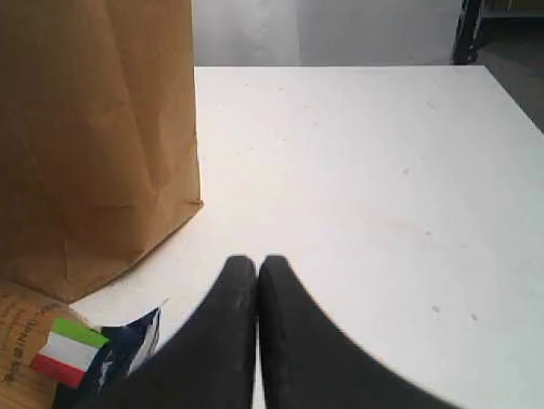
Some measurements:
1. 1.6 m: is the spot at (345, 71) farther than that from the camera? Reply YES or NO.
NO
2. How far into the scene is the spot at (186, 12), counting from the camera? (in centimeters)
The depth is 31.8 cm.
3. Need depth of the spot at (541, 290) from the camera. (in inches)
Maybe 14.9 in.
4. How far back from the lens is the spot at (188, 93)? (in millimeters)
357 mm, roughly.
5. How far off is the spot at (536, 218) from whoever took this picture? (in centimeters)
Close to 44.1 cm.
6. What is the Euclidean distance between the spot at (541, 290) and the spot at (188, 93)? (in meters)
approx 0.275 m
